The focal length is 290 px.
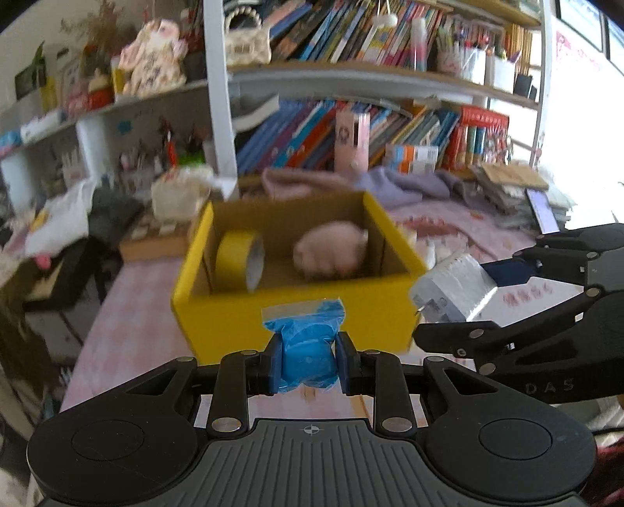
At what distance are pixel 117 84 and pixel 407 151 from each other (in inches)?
29.41

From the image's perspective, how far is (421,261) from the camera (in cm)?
26.8

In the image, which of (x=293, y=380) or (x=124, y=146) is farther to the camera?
(x=124, y=146)

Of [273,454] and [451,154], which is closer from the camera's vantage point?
[273,454]

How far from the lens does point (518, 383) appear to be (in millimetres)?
82

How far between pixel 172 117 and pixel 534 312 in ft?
3.34

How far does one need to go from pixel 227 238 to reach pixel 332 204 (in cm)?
15.7

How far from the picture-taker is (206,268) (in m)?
0.34

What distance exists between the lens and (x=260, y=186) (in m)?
0.64

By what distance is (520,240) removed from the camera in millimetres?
533

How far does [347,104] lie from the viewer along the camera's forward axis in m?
0.65

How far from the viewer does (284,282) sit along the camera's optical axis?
42.0 cm

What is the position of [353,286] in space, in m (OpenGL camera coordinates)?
(0.033, -0.014, -0.243)

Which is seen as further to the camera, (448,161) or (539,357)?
(448,161)

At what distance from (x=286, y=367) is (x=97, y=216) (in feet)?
2.08

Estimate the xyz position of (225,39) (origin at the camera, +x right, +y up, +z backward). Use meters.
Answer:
(-0.185, 0.485, -0.450)

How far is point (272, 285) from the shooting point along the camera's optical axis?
0.42 metres

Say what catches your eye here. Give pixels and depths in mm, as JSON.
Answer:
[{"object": "blue packet", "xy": [305, 343], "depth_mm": 128}, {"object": "phone", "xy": [544, 212], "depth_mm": 529}, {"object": "yellow box", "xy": [243, 325], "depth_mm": 252}]
